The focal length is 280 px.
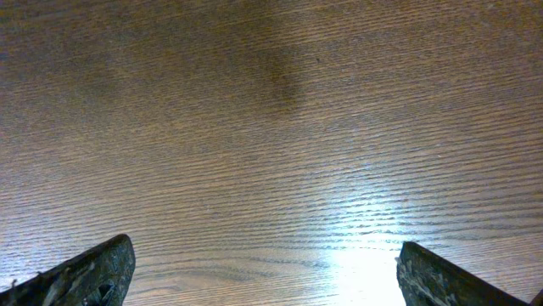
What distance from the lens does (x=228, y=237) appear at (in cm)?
17.1

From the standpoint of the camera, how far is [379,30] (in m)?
0.144

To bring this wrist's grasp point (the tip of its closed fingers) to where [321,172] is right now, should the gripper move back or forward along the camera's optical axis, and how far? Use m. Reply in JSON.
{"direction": "forward", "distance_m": 0.067}

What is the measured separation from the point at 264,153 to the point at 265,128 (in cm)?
1.4

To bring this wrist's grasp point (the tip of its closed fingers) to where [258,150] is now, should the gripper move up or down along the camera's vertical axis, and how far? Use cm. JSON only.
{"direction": "up", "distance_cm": 3.6}

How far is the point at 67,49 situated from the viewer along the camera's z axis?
0.482 feet

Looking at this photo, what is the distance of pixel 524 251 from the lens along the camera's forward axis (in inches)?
6.78

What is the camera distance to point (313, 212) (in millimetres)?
167

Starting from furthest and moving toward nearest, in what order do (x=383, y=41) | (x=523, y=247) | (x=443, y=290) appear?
(x=523, y=247) → (x=383, y=41) → (x=443, y=290)

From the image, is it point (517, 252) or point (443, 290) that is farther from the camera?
point (517, 252)

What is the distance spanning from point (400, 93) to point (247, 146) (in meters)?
0.090

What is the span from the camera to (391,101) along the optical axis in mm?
152

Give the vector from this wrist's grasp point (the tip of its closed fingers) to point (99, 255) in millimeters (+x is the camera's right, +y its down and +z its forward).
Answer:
(-47, -6, -19)

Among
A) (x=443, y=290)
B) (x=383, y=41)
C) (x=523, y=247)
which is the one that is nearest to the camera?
(x=443, y=290)

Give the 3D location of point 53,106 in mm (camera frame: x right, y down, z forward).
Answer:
(-122, -26, 154)

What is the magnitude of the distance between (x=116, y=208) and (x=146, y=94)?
73 mm

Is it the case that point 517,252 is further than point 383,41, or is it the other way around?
point 517,252

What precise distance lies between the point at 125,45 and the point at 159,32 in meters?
0.019

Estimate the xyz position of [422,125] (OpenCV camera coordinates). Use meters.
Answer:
(0.087, -0.015, 0.155)

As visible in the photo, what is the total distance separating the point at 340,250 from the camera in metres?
0.172

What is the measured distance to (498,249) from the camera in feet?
0.564

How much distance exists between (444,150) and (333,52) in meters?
0.086

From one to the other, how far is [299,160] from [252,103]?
1.65 inches

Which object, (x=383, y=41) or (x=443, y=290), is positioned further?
(x=383, y=41)

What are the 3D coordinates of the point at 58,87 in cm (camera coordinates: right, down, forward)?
(-11.7, -3.6, 15.2)

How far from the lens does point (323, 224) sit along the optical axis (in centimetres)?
16.9

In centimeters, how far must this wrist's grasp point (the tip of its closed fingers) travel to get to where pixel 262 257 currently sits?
8.6
